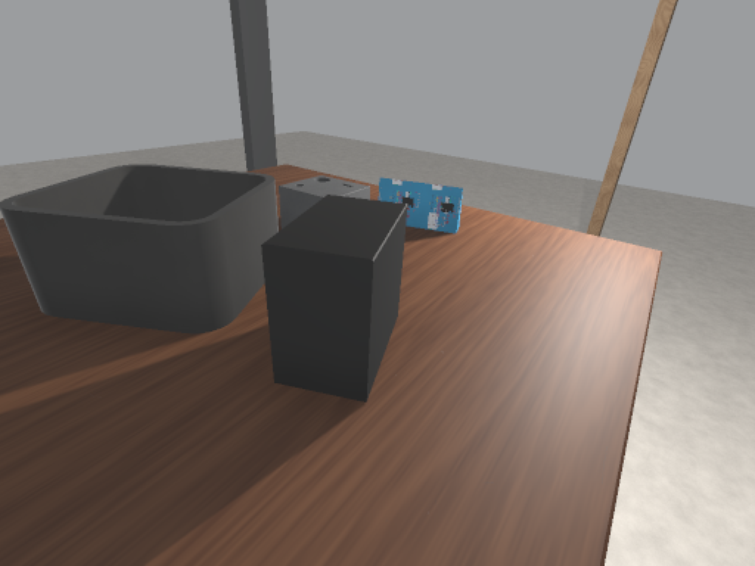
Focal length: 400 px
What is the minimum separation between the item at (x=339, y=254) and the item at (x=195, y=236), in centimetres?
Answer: 6.4 cm.
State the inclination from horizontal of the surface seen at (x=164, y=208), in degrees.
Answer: 90°.
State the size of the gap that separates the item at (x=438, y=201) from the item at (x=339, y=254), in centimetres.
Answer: 22.4 cm.
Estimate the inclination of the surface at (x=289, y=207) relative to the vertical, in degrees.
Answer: 0°.
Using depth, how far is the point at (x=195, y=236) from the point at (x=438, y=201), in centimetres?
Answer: 32.4 cm.
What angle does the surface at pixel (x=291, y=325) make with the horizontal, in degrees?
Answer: 90°.
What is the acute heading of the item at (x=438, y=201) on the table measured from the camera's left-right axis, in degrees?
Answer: 18°.
